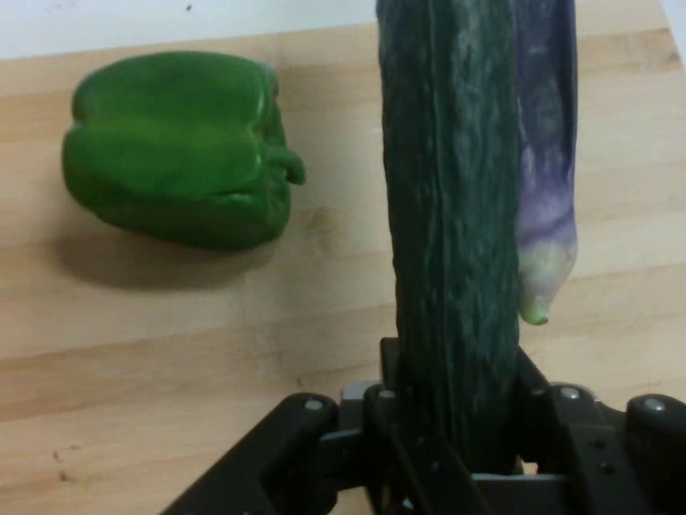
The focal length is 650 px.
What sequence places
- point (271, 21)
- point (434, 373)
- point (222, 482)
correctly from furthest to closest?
point (271, 21)
point (434, 373)
point (222, 482)

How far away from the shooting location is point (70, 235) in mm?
262

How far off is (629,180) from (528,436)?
0.17m

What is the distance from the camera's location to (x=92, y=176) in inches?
8.72

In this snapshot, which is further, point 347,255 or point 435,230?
point 347,255

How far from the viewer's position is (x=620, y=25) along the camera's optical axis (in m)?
0.30

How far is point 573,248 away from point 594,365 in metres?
0.05

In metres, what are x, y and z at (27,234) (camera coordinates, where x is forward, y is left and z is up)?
(0.261, 0.126, 0.009)

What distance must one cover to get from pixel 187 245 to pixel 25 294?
0.06 metres

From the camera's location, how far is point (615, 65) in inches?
11.64

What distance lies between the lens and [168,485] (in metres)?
0.24

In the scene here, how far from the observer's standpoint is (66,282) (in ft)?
0.84

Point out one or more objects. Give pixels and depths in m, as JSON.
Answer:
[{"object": "cucumber", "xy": [450, 215], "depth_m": 0.135}, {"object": "green bell pepper", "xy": [176, 147], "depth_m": 0.221}, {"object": "eggplant", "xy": [548, 162], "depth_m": 0.252}]

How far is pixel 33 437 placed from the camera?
238 mm

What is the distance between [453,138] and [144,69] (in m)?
0.14

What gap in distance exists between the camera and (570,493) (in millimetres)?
107

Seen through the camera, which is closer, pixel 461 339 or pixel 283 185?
pixel 461 339

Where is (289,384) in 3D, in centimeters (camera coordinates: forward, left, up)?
(24.8, 2.1, -4.9)
